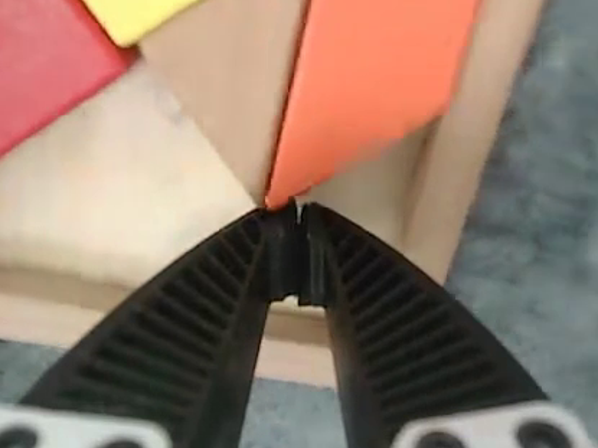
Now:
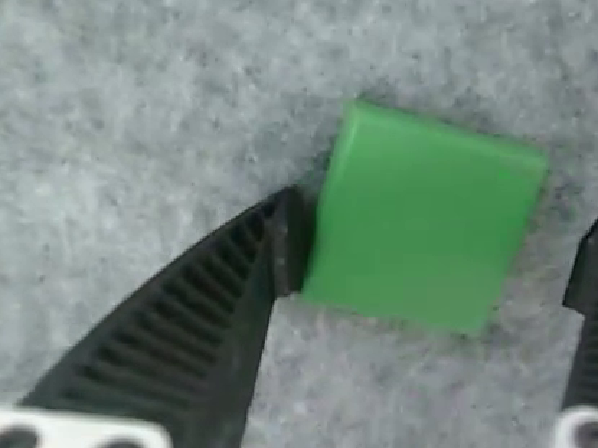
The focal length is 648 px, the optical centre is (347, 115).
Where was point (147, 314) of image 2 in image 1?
on the gripper
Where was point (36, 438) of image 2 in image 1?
on the gripper
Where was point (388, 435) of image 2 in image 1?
out of view
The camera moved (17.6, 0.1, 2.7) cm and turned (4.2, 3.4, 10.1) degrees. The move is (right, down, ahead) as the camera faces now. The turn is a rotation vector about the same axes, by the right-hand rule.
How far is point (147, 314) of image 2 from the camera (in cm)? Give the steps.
Match in image 1: it moves with the camera, so can't triangulate
Estimated depth ≈ 9.4 cm
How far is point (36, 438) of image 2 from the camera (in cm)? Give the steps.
Match in image 1: it moves with the camera, so can't triangulate
Estimated depth ≈ 7.1 cm
